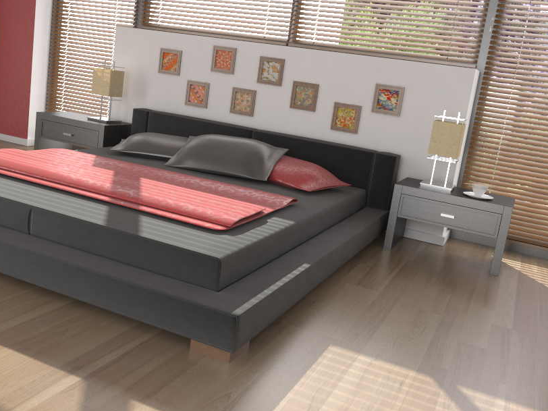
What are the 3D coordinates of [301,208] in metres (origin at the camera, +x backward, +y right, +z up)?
(-3.23, 0.15, -0.01)

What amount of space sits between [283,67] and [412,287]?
2009 mm

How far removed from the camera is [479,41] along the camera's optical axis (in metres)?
4.11

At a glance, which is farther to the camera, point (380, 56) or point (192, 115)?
point (192, 115)

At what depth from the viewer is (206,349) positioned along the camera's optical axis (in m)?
2.12

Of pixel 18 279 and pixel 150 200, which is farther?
pixel 150 200

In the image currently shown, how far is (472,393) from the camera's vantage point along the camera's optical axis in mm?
2136

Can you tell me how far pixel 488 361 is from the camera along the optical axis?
2412mm

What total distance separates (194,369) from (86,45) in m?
4.21

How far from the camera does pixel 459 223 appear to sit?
365 cm

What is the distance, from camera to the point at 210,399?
1847 millimetres

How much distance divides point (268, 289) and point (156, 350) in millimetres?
476

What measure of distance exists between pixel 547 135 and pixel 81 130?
3418mm

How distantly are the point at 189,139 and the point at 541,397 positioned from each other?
109 inches

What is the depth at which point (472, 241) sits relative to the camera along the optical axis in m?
4.37

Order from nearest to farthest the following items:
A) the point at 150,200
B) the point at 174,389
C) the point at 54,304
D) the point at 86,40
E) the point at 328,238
the point at 174,389
the point at 54,304
the point at 150,200
the point at 328,238
the point at 86,40

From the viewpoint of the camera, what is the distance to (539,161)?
407 cm

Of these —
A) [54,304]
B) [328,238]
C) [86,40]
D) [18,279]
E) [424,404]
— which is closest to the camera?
[424,404]

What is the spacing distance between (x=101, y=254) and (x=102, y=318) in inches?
10.4

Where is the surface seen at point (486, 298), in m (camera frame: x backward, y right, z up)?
(-3.17, 1.11, -0.49)

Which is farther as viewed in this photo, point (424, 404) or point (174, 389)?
point (424, 404)

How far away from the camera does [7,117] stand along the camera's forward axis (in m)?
5.70

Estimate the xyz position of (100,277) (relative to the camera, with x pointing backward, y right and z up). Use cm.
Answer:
(-223, -65, -27)
